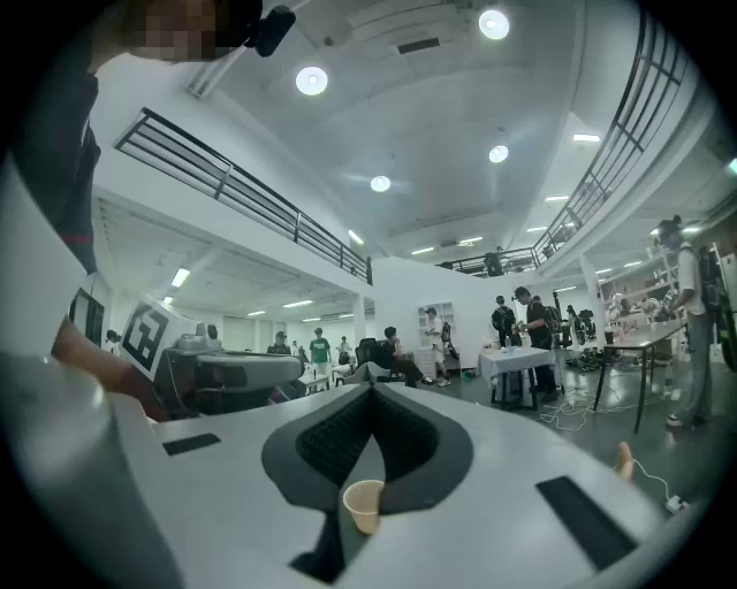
Does point (288, 259) fall at a range of less than 1.5 metres from the camera?
no

Does point (232, 190) fall at a range of less than 1 metre from the camera?
no

Does point (498, 175) fall at a range of less than 2 metres from the camera?
no

Does point (448, 300) fall at a range of less than 6 metres from the camera?
yes

Does point (240, 273) fall at a range of less than 1.6 metres from the camera?
no

Does point (410, 310) fall at a range of less than 2 metres from the camera?
no

Find the depth of point (392, 150).
4.19 metres

Measure how far point (392, 150) and point (232, 190) are from each other.
4.36 metres

